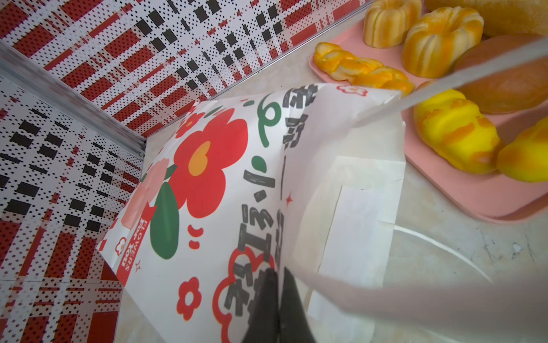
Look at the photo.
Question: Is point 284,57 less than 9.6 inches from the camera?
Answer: no

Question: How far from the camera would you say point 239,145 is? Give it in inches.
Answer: ~5.4 inches

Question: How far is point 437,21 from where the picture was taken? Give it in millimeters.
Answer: ~275 millimeters

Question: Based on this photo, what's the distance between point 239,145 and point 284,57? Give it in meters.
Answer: ~0.387 meters

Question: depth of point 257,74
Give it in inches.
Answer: ~18.1 inches

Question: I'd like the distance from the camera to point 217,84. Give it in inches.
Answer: ~20.2 inches

